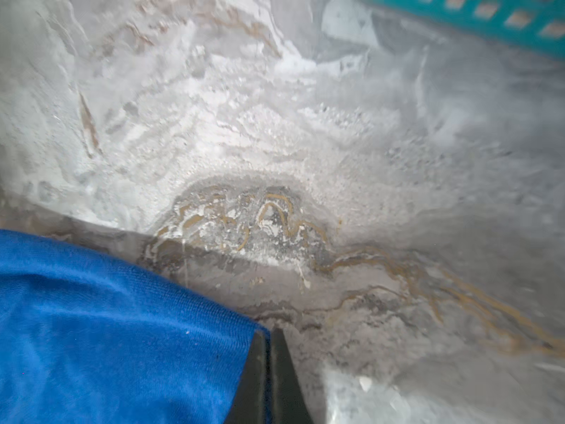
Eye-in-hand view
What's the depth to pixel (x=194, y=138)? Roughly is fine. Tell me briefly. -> Depth: 14 centimetres.
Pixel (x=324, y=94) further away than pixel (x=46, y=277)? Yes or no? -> No.
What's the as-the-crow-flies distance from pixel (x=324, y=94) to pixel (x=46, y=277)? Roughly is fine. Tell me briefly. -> Around 21 centimetres.
